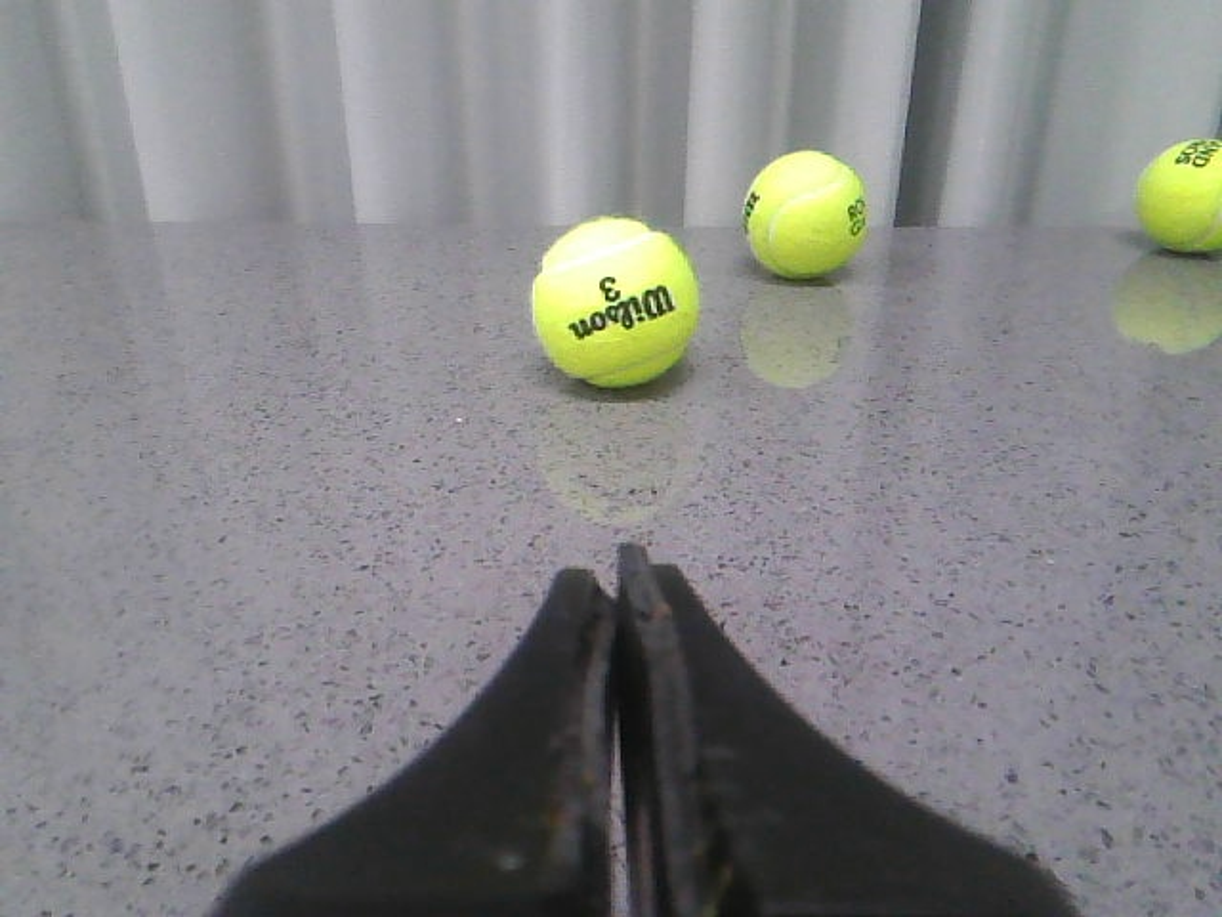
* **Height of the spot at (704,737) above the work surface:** 10.0 cm.
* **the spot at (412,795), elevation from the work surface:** 10.3 cm.
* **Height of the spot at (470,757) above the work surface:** 10.1 cm.
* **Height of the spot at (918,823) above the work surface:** 10.3 cm.
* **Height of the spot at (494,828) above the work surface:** 10.5 cm.
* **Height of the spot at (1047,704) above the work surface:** 0.0 cm.
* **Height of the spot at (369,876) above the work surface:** 10.8 cm.
